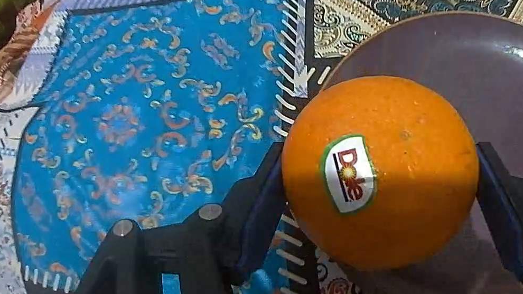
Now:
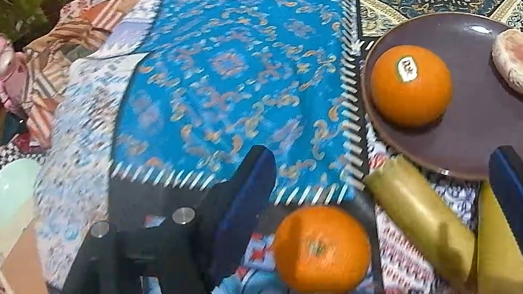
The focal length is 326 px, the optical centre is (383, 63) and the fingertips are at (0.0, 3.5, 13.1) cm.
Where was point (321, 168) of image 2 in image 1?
out of view
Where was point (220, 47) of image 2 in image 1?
[111, 95]
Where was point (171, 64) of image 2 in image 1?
[52, 131]
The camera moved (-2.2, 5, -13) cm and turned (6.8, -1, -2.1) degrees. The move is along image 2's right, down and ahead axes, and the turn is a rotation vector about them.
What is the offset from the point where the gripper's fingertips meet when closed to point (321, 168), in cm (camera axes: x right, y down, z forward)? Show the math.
Match in image 1: out of view, so can't triangulate
Depth ≈ 23.4 cm
Right of the camera ≈ -4.7 cm
Down from the camera ≈ 7.9 cm
From the fingertips = (right, down, depth) − fingertips = (-4.7, 7.9, 23.4) − (0.0, 3.5, 13.1) = (-4.7, 4.4, 10.3) cm
Is that point where the fingertips would close? no
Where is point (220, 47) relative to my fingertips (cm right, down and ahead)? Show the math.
Match in image 1: (111, 95)
Lens distortion: too large to triangulate
Depth ≈ 29.2 cm
Right of the camera ≈ -16.1 cm
Down from the camera ≈ -1.6 cm
From the fingertips = (right, down, depth) − fingertips = (-16.1, -1.6, 29.2) − (0.0, 3.5, 13.1) = (-16.1, -5.1, 16.1) cm
Is that point where the fingertips would close? no
